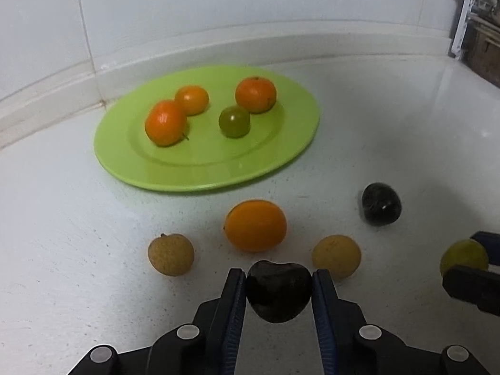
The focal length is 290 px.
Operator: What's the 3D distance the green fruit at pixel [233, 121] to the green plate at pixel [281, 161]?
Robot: Approx. 62 millimeters
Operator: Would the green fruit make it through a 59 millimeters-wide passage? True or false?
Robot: True
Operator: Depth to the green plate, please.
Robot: Approx. 214 millimeters
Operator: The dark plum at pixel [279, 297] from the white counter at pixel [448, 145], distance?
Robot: Approx. 269 millimeters
